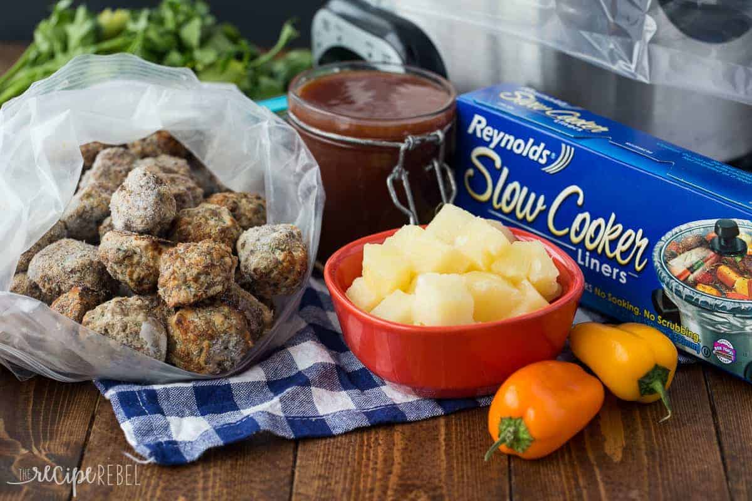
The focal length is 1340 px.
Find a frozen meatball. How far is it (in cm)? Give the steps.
Position in the image: (69, 268)
Edge pixels: (29, 264), (111, 277)
Apparent size = sqrt((111 - 29)^2 + (277 - 264)^2) = 83 px
Physical size: about 3.9 cm
Distance from the camera = focal length * physical size / apparent size = 1340 * 3.9 / 83 = 63.0 cm
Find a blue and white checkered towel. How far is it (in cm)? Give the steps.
Position in the image: (270, 395)
Edge pixels: (120, 419), (489, 398)
Apparent size = sqrt((489 - 120)^2 + (419 - 398)^2) = 370 px
Physical size: about 16.9 cm
Distance from the camera = focal length * physical size / apparent size = 1340 * 16.9 / 370 = 61.2 cm
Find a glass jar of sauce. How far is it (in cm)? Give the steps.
Position in the image: (373, 143)
Edge pixels: (365, 62), (384, 229)
Apparent size = sqrt((384 - 365)^2 + (229 - 62)^2) = 168 px
Physical size: about 9.1 cm
Distance from the camera = focal length * physical size / apparent size = 1340 * 9.1 / 168 = 72.6 cm
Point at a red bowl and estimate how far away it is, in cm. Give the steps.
Position in the image: (455, 343)
Edge pixels: (342, 332), (568, 334)
Apparent size = sqrt((568 - 342)^2 + (334 - 332)^2) = 226 px
Physical size: about 10.2 cm
Distance from the camera = focal length * physical size / apparent size = 1340 * 10.2 / 226 = 60.5 cm
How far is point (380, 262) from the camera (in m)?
0.611
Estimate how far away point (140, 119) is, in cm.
69.3
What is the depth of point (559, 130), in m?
0.687
